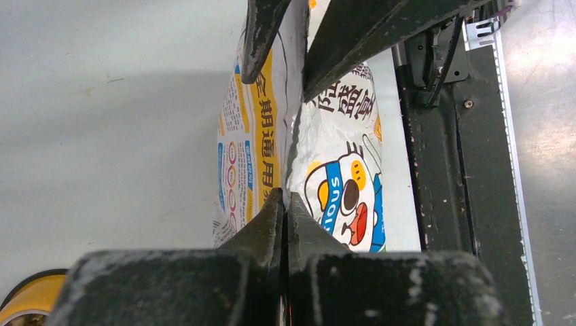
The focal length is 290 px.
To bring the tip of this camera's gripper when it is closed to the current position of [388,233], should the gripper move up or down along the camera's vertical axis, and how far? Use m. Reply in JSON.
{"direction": "down", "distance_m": 0.076}

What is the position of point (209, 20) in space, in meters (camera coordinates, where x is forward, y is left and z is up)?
(0.403, 0.112, 0.199)

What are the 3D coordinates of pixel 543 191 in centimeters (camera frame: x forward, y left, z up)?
(37.0, -32.5, -3.6)

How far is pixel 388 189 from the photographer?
390 millimetres

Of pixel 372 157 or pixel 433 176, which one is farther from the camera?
pixel 433 176

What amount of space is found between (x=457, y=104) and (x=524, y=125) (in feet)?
0.289

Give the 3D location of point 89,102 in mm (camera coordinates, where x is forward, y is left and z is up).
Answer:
(422, 292, 89)

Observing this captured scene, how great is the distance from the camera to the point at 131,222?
0.421 m

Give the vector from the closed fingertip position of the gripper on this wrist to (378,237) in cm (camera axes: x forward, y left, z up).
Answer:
(9.5, -7.7, -4.4)

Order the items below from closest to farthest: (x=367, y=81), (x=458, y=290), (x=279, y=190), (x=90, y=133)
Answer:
(x=458, y=290), (x=279, y=190), (x=367, y=81), (x=90, y=133)

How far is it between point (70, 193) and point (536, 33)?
67.4 cm

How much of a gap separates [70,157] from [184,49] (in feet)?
0.759

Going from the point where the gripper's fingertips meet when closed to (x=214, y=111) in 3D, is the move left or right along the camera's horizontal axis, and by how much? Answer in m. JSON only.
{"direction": "left", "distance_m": 0.103}

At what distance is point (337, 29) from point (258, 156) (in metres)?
0.097

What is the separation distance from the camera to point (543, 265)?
1.221ft

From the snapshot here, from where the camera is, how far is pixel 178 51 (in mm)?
408

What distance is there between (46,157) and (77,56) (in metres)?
0.156

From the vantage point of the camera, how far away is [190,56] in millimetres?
407

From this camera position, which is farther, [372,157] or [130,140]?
[130,140]

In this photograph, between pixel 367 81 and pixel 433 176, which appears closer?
pixel 367 81

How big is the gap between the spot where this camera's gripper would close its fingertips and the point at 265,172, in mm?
23

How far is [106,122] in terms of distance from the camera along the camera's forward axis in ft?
1.378

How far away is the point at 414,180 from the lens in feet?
1.268

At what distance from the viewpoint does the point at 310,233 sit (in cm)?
9.1

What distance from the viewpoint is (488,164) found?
0.373m

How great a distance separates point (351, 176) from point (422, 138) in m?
0.217

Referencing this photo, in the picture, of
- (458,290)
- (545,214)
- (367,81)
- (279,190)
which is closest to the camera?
(458,290)
